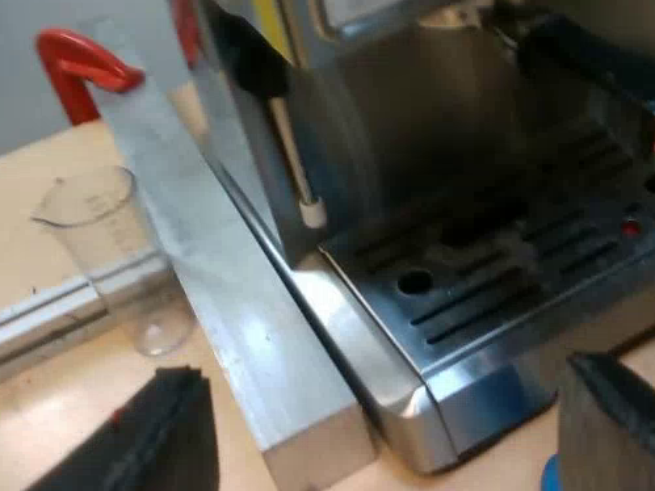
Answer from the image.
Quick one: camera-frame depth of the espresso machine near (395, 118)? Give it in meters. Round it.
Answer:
The camera is 0.43 meters from the espresso machine near (395, 118).
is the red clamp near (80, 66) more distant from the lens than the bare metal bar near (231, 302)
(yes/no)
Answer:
Yes
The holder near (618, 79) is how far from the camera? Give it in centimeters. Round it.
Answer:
Around 27 centimeters.
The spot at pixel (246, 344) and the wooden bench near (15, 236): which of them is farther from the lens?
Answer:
I think the wooden bench near (15, 236).
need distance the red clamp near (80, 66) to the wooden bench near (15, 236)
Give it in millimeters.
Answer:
I get 157 millimeters.
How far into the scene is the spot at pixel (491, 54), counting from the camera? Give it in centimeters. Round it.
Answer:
Roughly 43 centimeters from the viewpoint.
